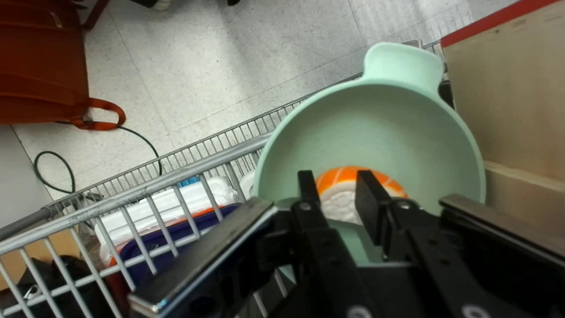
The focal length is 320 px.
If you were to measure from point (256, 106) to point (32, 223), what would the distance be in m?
0.618

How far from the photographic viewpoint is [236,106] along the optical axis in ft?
2.981

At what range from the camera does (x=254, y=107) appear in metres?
0.910

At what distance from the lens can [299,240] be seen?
0.110 metres

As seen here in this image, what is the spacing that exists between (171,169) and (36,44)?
1.388 ft

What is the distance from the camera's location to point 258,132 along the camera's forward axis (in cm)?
92.0

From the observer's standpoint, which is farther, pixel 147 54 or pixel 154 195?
pixel 147 54

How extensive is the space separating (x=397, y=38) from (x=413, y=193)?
32.16 inches

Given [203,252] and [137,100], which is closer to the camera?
[203,252]

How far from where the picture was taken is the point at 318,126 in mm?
185

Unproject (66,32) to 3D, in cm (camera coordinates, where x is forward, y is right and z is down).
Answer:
(81.1, -53.9, -31.7)

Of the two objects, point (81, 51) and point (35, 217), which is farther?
point (81, 51)

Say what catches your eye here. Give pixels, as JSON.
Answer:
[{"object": "apple slice", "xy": [339, 202]}]

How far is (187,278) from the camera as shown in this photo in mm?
90

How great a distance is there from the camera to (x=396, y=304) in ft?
0.271

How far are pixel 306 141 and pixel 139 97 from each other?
84.0 cm

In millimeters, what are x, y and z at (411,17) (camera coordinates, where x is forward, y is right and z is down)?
(875, 351, -384)

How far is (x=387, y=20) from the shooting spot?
87.6cm
